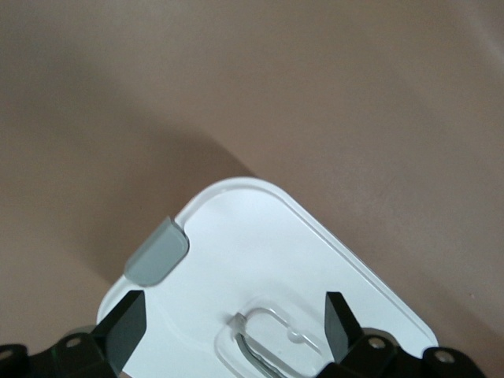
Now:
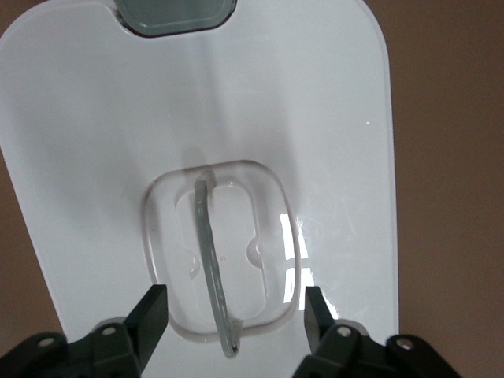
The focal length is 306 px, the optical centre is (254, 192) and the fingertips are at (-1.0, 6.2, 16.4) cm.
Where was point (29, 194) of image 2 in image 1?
out of view
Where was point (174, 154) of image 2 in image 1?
[214, 323]
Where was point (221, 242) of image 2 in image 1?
[272, 344]
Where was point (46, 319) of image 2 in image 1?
out of view
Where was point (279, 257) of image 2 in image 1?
[310, 327]
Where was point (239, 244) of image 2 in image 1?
[282, 338]
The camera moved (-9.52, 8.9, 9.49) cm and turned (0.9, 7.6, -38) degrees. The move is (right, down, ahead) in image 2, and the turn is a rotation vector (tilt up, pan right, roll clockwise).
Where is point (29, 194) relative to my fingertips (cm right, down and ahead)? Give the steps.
Match in image 1: out of view, so can't triangulate
Depth by eye ~ 18.6 cm
Right of the camera = (x - centre x) * depth / focal length = (29 - 254) * 18.6 / 306 = -13.7 cm
Down from the camera = (y - centre y) * depth / focal length = (194 - 192) * 18.6 / 306 = 0.1 cm
Offset = (right, down, depth) - fingertips = (-13.7, 0.1, 18.6) - (-1.0, 6.2, 16.4) = (-12.7, -6.1, 2.2) cm
Would closing now pinch that exact spot? no
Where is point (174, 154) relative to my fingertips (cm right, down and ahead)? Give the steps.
Match in image 1: (214, 323)
Lens distortion: small
With the camera's turn undone = (214, 323) rotated by (-0.9, -7.6, 38) degrees = (96, 266)
Shift in y = 266 - 154 = 112 px
Pixels from centre = 266 - 192 = 74 px
Depth = (focal length * move down - pixels from centre * move ahead) / shift = (306 * 8.9 - 74 * 9.49) / 112 = (2723.4 - 702.26) / 112 = 2021.14 / 112 = 18.0 cm
Right of the camera = (x - centre x) * depth / focal length = (174 - 254) * 18.0 / 306 = -4.7 cm
Down from the camera = (y - centre y) * depth / focal length = (154 - 192) * 18.0 / 306 = -2.2 cm
Offset = (right, down, depth) - fingertips = (-4.7, -2.2, 18.0) - (-1.0, 6.2, 16.4) = (-3.7, -8.4, 1.6) cm
Would closing now pinch that exact spot? no
